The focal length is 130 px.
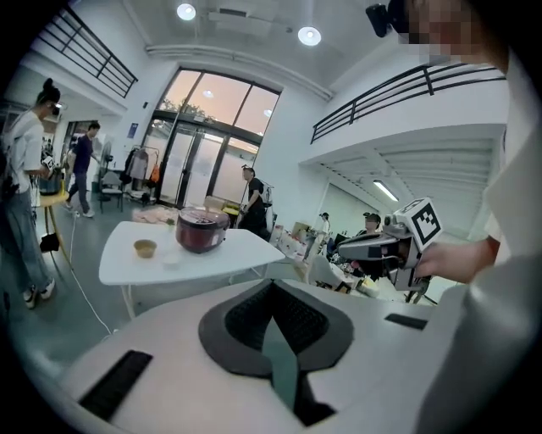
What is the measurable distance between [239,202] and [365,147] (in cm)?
319.1

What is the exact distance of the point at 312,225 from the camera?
3.995 metres

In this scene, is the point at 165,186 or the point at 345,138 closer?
the point at 345,138

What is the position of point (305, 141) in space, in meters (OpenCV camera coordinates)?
(0.930, -2.184, 3.334)

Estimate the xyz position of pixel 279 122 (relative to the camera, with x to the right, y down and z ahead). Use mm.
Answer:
(189, -2603, 3074)

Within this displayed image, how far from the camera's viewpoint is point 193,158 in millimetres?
2982

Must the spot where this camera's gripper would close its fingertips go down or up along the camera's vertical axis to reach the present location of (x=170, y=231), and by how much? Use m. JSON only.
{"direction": "down", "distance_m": 0.052}

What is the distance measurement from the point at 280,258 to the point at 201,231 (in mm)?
650

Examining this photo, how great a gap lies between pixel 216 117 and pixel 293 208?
3.422m

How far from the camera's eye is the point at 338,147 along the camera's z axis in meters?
2.033

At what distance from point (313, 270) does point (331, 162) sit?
308.9cm

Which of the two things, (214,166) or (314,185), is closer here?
(214,166)

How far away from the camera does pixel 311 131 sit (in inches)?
130.03

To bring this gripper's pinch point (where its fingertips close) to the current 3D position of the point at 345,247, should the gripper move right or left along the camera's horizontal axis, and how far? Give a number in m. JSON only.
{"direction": "right", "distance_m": 0.122}

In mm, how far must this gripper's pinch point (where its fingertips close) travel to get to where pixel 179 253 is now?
719

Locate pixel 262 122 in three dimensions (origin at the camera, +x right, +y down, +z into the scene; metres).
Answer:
(-0.313, -2.710, 3.196)

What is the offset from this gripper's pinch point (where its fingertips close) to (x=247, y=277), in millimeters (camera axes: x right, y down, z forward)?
(-367, 812, 1594)

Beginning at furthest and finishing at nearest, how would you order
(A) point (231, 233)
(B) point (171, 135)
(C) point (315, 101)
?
(C) point (315, 101), (B) point (171, 135), (A) point (231, 233)

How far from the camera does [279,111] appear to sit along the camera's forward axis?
2995 mm

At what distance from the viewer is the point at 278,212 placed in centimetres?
360.3

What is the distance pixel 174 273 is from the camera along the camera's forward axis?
45.0cm

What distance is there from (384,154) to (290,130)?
2454mm

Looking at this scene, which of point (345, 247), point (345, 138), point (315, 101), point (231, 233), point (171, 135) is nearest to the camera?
point (345, 247)

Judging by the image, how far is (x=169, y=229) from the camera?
0.752 metres

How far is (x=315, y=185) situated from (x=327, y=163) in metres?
0.735

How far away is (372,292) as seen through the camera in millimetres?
2406
